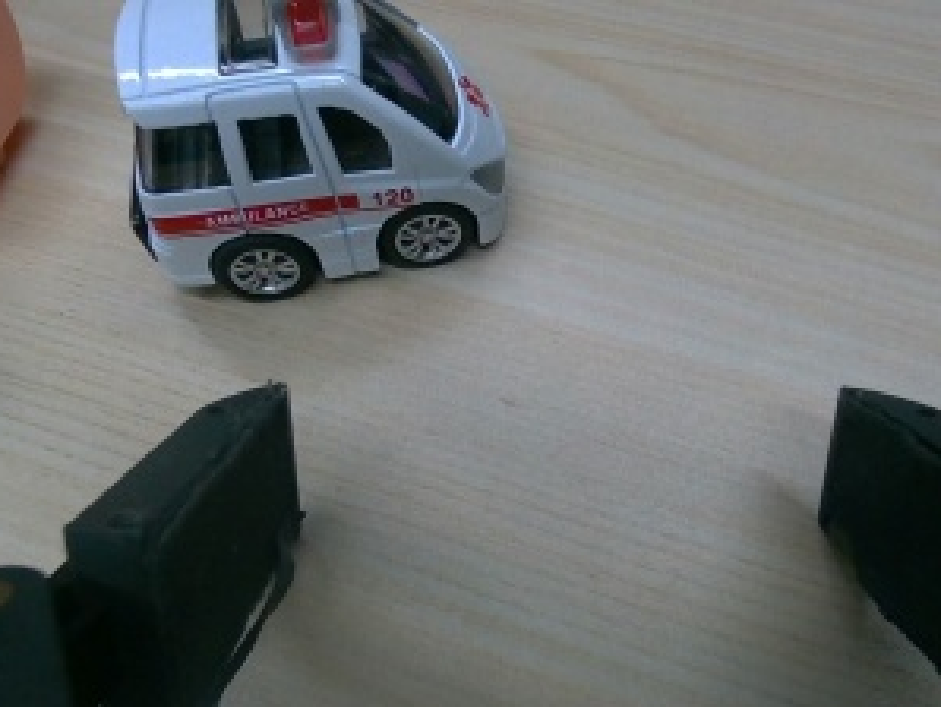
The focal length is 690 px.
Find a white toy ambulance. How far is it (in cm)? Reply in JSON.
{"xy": [323, 137], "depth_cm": 10.1}
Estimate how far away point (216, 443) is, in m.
0.07
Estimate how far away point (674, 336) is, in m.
0.12
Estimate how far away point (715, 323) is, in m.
0.12
